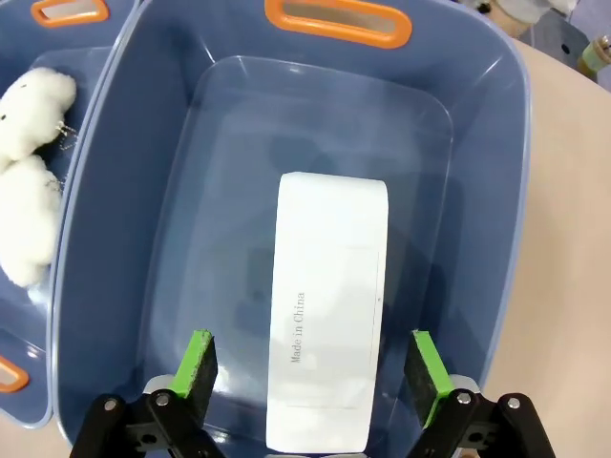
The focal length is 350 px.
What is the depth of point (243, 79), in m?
0.22
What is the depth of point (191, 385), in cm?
10.8
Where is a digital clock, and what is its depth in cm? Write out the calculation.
Location: (329, 287)
Edges: (271, 310), (381, 317)
Span in pixels = √((381 − 271)² + (317 − 310)²) = 110 px
Physical span ≈ 4.5 cm
Depth = focal length × physical span / span in pixels = 350 × 4.5 / 110 = 14.3 cm
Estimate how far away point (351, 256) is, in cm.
13.5
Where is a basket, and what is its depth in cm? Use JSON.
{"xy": [482, 191], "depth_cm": 16.2}
